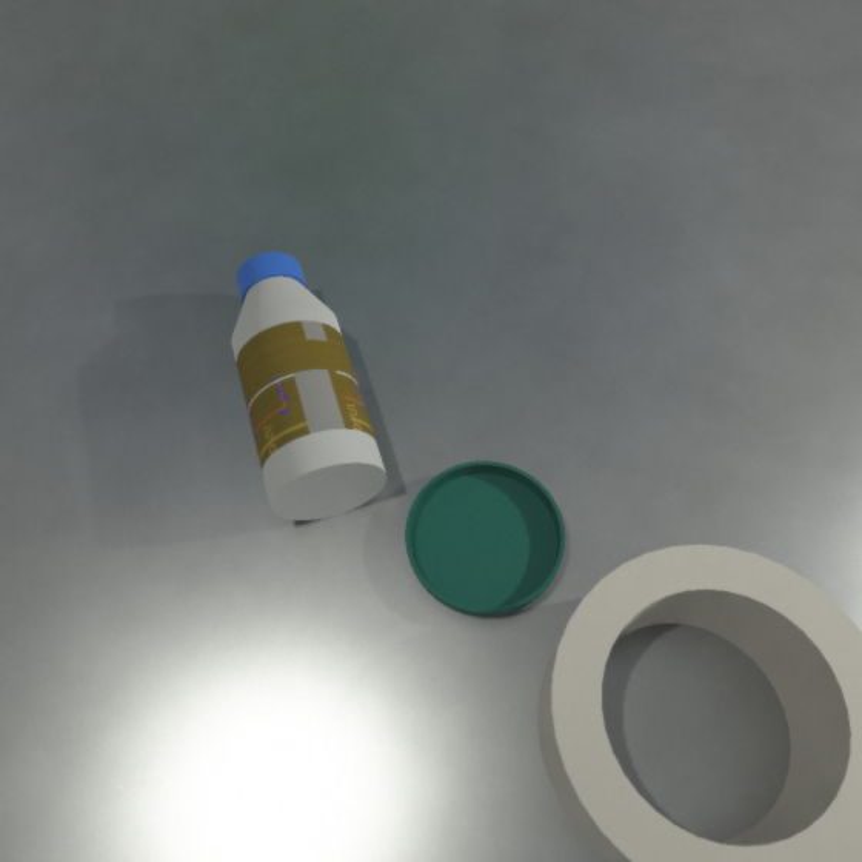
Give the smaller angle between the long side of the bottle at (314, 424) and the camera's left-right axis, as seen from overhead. approx. 72 deg
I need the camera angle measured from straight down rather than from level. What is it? approx. 27 deg
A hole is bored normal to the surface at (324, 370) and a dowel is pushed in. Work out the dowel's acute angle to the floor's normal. approx. 30 deg
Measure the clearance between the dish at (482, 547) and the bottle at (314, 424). approx. 1.4 centimeters
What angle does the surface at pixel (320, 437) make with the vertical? approx. 82 deg
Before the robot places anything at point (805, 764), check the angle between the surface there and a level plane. approx. 90 deg
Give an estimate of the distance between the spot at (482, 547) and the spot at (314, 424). approx. 8.5 centimeters
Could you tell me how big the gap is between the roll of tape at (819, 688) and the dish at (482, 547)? approx. 1.6 centimeters
